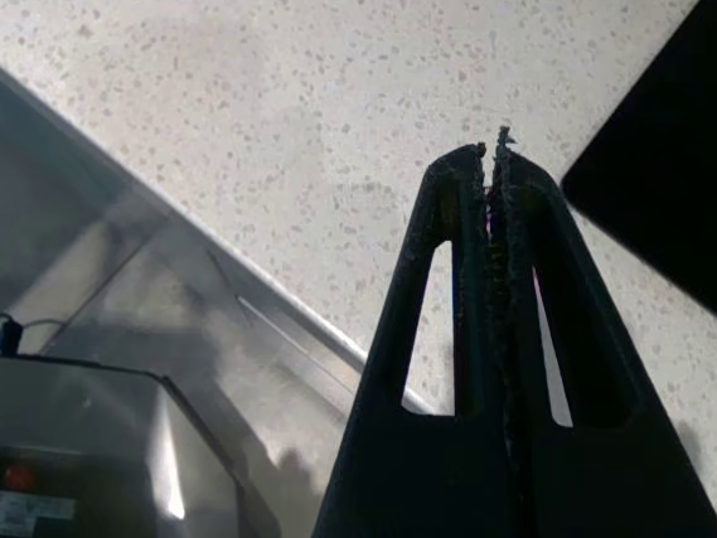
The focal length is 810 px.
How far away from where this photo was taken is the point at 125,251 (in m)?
1.18

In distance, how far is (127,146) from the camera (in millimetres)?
331

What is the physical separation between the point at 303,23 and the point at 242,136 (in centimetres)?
5.8

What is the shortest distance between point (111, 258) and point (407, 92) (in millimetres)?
917

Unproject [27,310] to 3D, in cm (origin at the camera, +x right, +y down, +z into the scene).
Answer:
(-46.0, 5.5, 115.5)

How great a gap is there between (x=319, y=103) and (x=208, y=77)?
48 mm

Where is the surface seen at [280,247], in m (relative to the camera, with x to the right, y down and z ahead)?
(-0.031, -0.009, 0.324)

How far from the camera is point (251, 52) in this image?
0.34 meters

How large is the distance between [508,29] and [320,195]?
0.369ft

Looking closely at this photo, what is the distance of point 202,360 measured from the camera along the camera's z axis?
45.14 inches

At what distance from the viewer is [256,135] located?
0.33 m

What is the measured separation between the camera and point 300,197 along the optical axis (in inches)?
12.91

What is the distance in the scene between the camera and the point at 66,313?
1.16 m

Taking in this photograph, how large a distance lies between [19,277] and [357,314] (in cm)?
97.3

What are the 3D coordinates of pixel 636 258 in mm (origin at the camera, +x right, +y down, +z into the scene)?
(112, -4, 325)

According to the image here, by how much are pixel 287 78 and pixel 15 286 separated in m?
0.94

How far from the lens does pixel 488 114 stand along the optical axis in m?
0.34

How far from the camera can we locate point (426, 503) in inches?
3.09
